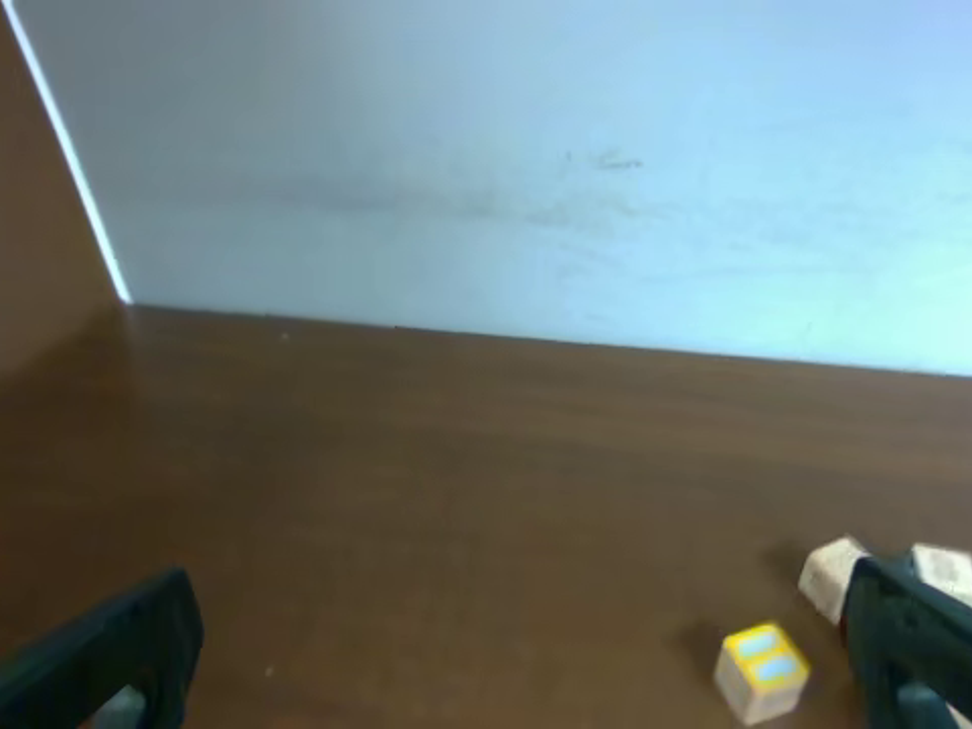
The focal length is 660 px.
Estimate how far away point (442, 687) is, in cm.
33.7
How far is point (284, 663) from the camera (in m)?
0.347
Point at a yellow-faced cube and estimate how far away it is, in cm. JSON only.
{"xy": [762, 671], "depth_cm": 31.2}
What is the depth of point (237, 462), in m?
0.485
